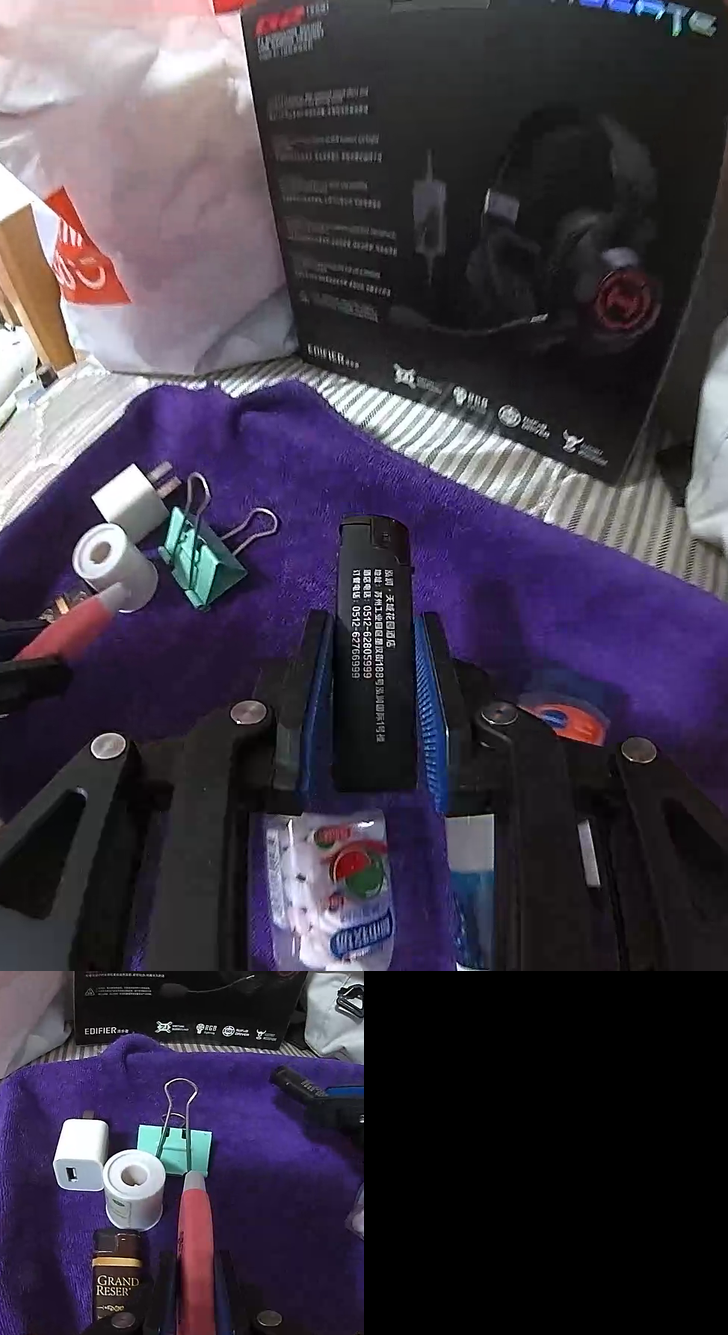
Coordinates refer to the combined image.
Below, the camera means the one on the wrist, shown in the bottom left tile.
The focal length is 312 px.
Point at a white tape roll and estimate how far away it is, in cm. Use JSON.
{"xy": [134, 1188], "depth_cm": 13.5}
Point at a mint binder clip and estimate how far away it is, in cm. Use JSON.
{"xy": [176, 1148], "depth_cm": 17.2}
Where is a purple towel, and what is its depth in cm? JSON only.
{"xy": [274, 1153], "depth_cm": 20.1}
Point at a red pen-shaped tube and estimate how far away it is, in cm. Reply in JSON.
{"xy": [194, 1249], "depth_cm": 11.4}
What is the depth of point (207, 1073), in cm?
20.7
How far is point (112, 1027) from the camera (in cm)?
24.5
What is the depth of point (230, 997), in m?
0.244
